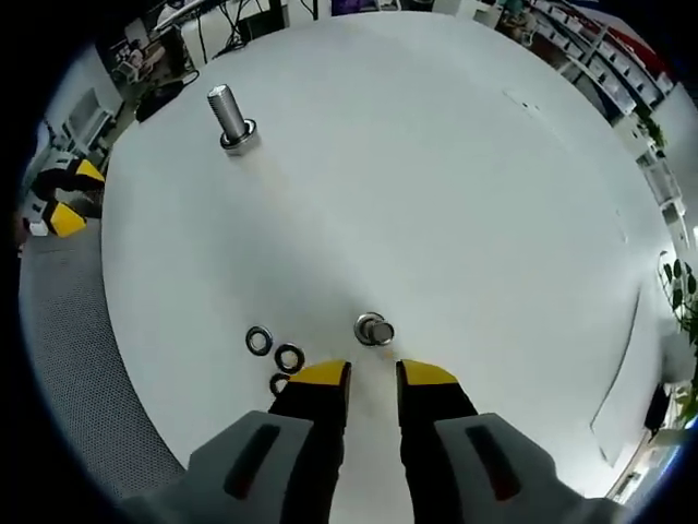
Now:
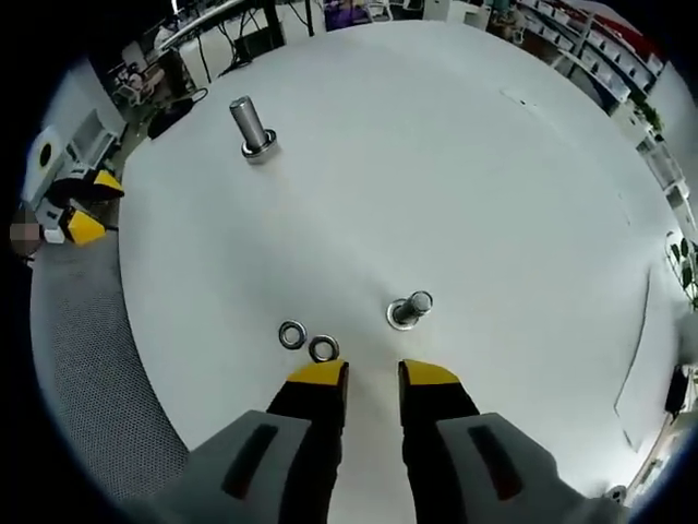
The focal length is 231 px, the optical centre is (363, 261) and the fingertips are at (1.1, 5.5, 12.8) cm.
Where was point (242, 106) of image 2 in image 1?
[220, 95]
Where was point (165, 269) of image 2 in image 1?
[143, 262]
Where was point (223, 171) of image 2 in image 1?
[203, 162]
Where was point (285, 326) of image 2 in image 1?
[252, 331]
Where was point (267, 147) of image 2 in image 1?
[246, 139]
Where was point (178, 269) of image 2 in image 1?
[155, 263]
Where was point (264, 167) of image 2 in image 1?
[243, 159]
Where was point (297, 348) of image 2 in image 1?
[263, 355]
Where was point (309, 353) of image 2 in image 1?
[275, 360]
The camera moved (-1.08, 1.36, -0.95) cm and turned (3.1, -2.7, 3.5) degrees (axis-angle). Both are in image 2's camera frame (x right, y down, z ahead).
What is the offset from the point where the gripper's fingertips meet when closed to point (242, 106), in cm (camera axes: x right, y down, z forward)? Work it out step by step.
In image 1: (220, 95)
Lens distortion: too large to triangulate
Depth ~ 13.4 cm
Right of the camera ~ -9.6 cm
Down from the camera ~ -12.4 cm
Offset = (right, down, depth) - fingertips = (-9.6, -12.4, 13.4) - (1.1, 5.5, 12.8) = (-10.7, -17.9, 0.6) cm
Between the fingers? no
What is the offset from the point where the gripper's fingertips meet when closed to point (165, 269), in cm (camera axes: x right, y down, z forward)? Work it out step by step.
In image 1: (143, 262)
Lens distortion: too large to triangulate
Depth ~ 16.1 cm
Right of the camera ~ -19.1 cm
Down from the camera ~ 0.7 cm
Offset = (right, down, depth) - fingertips = (-19.1, 0.7, 16.1) - (1.1, 5.5, 12.8) = (-20.2, -4.8, 3.3) cm
Between the fingers? no
